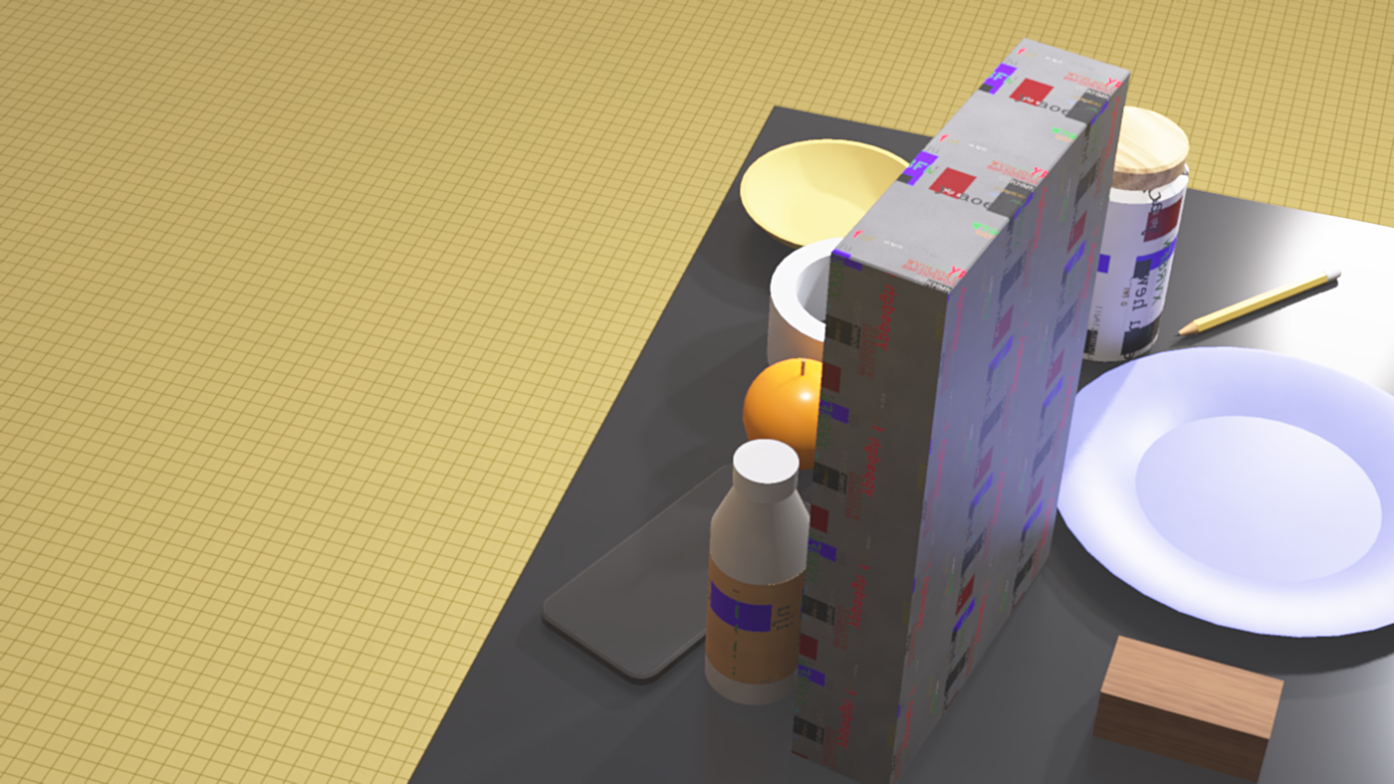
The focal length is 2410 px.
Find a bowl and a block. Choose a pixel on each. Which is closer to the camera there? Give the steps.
Bowl: at (816, 188), depth ~ 151.1 cm
Block: at (1187, 708), depth ~ 114.7 cm
Depths: 114.7 < 151.1
Closer to the camera: block
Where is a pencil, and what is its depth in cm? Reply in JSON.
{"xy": [1262, 300], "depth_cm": 143.1}
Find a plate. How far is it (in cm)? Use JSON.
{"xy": [1239, 489], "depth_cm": 130.8}
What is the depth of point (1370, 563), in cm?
126.3
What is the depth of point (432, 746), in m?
1.158
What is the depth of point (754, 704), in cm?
118.4
